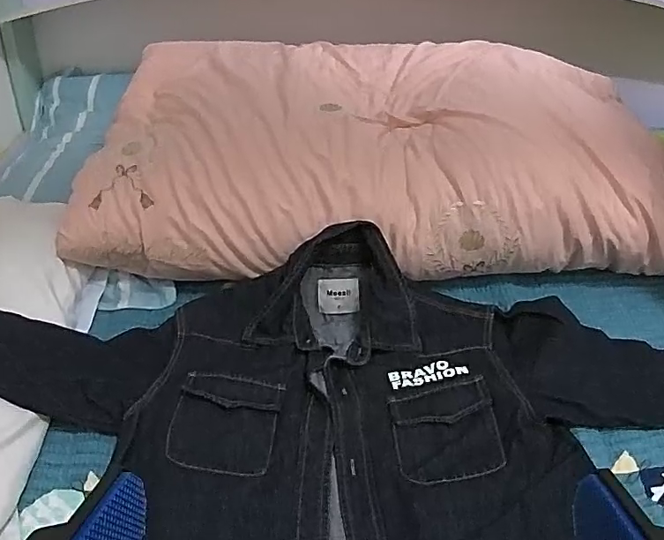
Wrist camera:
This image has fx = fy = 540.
(1) whats closer to the camera the surface at (525, 5) or the surface at (451, 235)
Solution: Looking at the surface at (525, 5) and the surface at (451, 235), the camera sits closer to the surface at (451, 235).
(2) Length of the straight line joining the surface at (499, 304) and the surface at (647, 107), in millimetres?
Solution: The surface at (499, 304) and the surface at (647, 107) sit about 941 millimetres from each other.
(3) Which one is closer to the lens, the surface at (306, 338) or the surface at (647, 107), in this image?
Solution: The surface at (306, 338) and the surface at (647, 107) differ in depth, and the closer of them is the surface at (306, 338).
